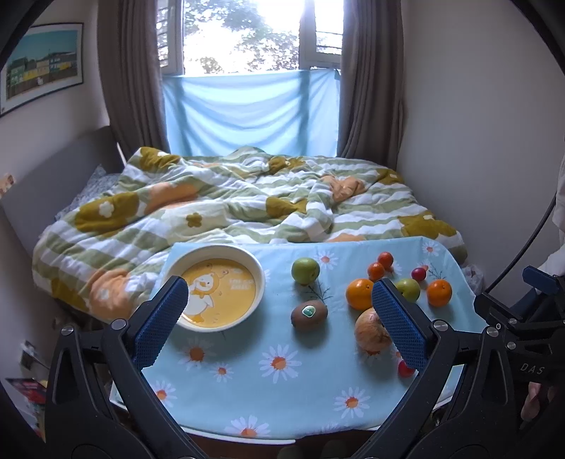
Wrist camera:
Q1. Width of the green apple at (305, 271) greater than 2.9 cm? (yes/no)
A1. Yes.

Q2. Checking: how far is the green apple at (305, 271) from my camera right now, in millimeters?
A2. Its depth is about 382 mm.

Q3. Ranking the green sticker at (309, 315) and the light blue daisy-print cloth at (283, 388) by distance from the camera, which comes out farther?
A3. It's the green sticker.

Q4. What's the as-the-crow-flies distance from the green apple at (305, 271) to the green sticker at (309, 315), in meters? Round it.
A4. Best guess: 0.09 m.

